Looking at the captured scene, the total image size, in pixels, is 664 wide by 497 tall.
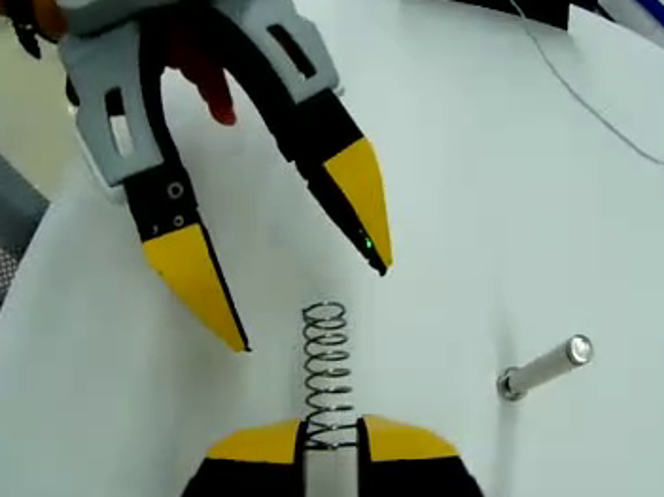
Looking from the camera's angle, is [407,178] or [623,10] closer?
[407,178]

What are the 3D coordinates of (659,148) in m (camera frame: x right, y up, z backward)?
(0.330, 0.097, -0.293)

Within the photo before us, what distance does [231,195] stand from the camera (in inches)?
8.47

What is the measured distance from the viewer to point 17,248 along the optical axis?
19.5cm

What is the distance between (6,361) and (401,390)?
20.1 centimetres

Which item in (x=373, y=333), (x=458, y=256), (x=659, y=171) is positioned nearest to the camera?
(x=373, y=333)

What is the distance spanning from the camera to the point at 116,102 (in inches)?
4.57

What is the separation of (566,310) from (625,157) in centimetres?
18.7

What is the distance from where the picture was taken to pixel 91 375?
0.16 m

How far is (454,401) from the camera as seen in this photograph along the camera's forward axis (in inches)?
6.55

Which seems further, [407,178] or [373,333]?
[407,178]

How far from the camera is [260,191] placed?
0.717 ft

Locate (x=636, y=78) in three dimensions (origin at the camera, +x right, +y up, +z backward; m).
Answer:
(0.396, 0.216, -0.371)

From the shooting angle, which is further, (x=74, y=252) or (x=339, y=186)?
(x=74, y=252)

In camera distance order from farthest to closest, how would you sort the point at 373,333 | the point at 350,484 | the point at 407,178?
the point at 407,178 > the point at 373,333 > the point at 350,484

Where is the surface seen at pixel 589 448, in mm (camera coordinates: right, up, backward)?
(130, -104, -154)

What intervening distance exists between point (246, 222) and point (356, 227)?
0.272 feet

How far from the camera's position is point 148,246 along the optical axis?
11.7 cm

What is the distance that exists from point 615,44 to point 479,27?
273 millimetres

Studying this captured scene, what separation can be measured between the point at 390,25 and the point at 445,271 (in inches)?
10.46

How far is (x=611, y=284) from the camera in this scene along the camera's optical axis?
20.6 cm

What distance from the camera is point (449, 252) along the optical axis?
0.683 feet

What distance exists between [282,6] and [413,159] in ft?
0.44
